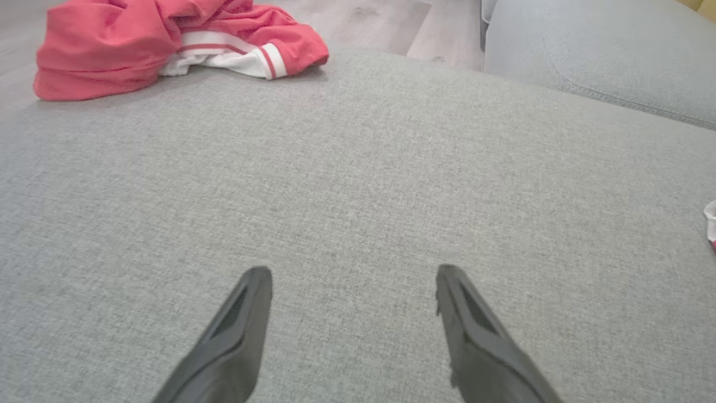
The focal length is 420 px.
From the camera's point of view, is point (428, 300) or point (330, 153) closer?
point (428, 300)

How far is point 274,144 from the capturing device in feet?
0.896

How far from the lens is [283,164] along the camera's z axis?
0.256 metres

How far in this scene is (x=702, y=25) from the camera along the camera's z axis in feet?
3.219

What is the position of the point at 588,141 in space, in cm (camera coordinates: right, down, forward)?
(17.8, -4.6, 32.9)

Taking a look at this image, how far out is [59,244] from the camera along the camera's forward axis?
0.196m

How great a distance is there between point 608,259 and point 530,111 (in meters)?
0.174

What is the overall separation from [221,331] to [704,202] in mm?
327

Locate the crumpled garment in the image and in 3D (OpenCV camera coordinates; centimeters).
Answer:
[162, 33], at (-14.3, -12.3, 31.4)

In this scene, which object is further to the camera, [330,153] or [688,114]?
[688,114]

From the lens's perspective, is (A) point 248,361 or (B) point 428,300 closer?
(A) point 248,361

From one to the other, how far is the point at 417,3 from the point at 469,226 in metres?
2.270

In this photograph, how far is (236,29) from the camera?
1.204 ft

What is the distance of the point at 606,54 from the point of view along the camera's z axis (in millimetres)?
664

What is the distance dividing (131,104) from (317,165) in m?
0.152

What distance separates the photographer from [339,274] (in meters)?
0.199

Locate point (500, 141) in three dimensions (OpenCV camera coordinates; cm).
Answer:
(10.2, -4.3, 30.8)

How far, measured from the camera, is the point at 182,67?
34.4 centimetres
